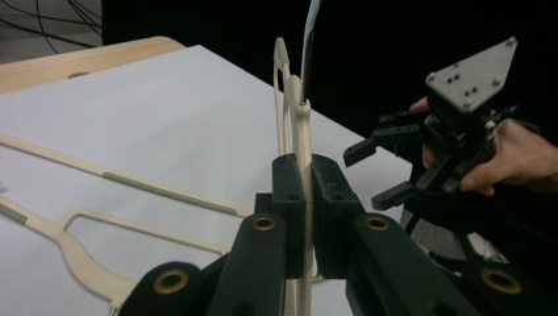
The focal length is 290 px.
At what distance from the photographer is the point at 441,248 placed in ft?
4.268

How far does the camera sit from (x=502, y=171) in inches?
11.07

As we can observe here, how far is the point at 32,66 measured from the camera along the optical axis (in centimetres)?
42.5

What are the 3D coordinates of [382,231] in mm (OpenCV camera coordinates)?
(24, 17, 67)

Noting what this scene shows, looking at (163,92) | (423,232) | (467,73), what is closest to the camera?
(467,73)

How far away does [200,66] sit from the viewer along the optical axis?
545mm

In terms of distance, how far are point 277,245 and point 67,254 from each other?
0.848 ft

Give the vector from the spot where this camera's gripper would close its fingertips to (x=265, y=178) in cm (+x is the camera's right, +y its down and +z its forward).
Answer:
(-2.8, 2.0, 27.1)

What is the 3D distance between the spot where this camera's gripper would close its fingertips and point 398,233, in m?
0.052

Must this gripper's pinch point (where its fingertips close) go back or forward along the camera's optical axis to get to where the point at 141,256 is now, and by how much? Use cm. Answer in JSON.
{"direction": "forward", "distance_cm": 14.6}

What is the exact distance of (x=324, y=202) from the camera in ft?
0.259

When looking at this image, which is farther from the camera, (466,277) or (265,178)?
(265,178)

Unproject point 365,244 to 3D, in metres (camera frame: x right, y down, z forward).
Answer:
(0.019, 0.019, 0.063)

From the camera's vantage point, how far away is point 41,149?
304 mm

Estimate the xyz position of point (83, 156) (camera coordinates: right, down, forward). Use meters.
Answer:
(-0.219, -0.002, 0.317)

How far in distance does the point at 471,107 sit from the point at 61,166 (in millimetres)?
403

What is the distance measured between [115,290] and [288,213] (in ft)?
0.740

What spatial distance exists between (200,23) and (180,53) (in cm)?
66.0

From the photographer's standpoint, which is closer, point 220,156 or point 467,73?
point 467,73

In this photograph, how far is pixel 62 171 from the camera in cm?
29.5

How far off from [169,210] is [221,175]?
0.081 metres

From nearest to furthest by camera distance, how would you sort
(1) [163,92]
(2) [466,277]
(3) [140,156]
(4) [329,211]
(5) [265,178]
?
1. (2) [466,277]
2. (4) [329,211]
3. (3) [140,156]
4. (5) [265,178]
5. (1) [163,92]

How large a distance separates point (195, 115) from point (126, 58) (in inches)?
8.28

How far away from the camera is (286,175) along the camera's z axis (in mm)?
92

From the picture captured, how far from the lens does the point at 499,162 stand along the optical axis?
282 mm

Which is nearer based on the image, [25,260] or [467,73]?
[25,260]

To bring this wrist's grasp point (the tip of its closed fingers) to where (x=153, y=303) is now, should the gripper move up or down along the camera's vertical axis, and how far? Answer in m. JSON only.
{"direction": "down", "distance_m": 0.018}
